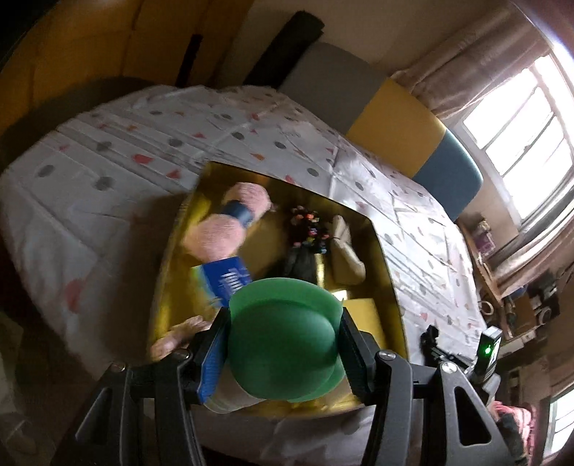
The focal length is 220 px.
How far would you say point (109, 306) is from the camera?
156 mm

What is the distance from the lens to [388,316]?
0.264 meters

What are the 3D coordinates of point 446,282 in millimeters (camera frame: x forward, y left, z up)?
(533, -479, -136)

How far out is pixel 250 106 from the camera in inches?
22.87

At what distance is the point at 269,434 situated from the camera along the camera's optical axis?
5.94 inches

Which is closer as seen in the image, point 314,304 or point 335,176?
point 314,304

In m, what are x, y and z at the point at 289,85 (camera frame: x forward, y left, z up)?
(0.872, -0.016, 0.688)

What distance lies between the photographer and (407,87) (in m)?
0.850

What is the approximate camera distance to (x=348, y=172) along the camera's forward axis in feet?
1.911

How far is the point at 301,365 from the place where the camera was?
0.265ft

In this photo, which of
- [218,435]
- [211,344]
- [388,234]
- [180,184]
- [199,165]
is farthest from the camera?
[388,234]

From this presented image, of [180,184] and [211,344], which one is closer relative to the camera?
[211,344]

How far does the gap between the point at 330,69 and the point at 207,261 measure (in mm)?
1012

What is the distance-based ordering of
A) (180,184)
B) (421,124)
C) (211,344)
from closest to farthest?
(211,344) → (180,184) → (421,124)

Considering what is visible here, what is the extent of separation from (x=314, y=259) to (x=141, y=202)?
23.5 centimetres

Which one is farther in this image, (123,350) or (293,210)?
(293,210)

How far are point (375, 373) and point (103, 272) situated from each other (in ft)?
0.807

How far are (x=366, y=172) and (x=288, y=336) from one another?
0.647 metres

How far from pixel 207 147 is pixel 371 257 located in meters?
0.339

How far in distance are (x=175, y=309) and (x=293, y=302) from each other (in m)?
0.152

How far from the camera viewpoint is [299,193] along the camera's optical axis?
32.6 cm

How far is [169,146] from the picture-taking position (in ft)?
1.077

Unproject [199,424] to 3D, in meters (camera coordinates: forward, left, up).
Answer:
(0.134, 0.079, -0.171)
